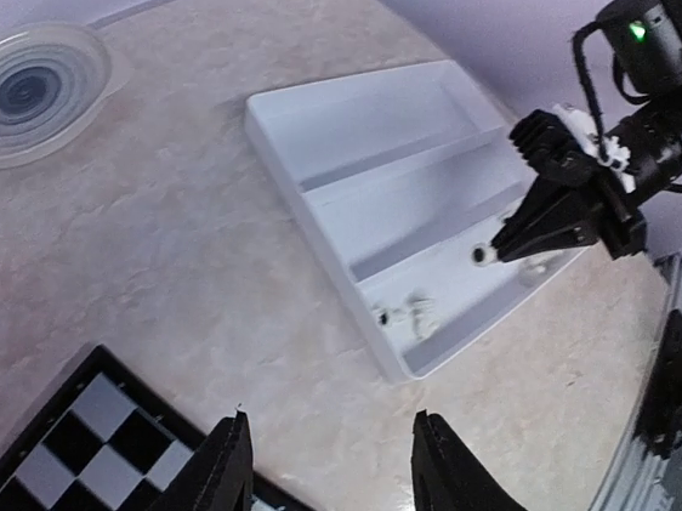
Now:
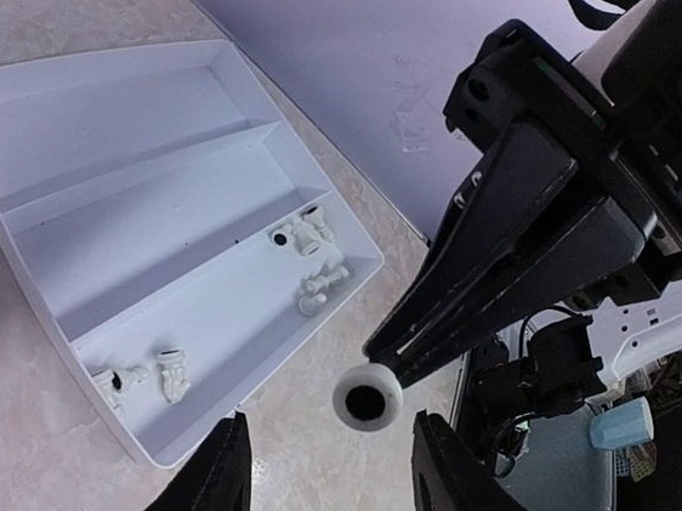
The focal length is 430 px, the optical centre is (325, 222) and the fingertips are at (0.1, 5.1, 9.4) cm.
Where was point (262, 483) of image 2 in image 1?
[482, 415]
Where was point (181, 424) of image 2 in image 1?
[427, 356]
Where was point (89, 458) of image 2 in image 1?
[353, 375]
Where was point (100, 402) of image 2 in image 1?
[373, 330]
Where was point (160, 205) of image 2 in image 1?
[413, 193]
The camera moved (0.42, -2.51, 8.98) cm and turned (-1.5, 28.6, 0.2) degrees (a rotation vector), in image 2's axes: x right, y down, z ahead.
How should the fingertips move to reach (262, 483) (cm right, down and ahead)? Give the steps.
Same point in image 1: (482, 415)
Lens distortion: too large to triangulate
Depth by eye ~ 24.4 cm
Right of the camera ~ -4.1 cm
Down from the camera ~ 17.1 cm
Offset = (right, down, depth) - fingertips = (-4.1, 17.1, 24.4) - (0.1, 5.1, 9.4) = (-4.2, 12.0, 15.0) cm
Is that point where the fingertips would close? no
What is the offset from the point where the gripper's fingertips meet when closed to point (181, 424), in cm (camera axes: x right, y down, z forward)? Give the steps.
Same point in image 1: (427, 356)
Lens distortion: too large to triangulate
Depth by eye ~ 23.0 cm
Right of the camera ~ -8.7 cm
Down from the camera ~ 12.1 cm
Offset = (right, down, depth) - fingertips = (-8.7, 12.1, 23.0) - (0.1, 5.1, 9.4) = (-8.8, 7.0, 13.6) cm
Is that point where the fingertips would close? no
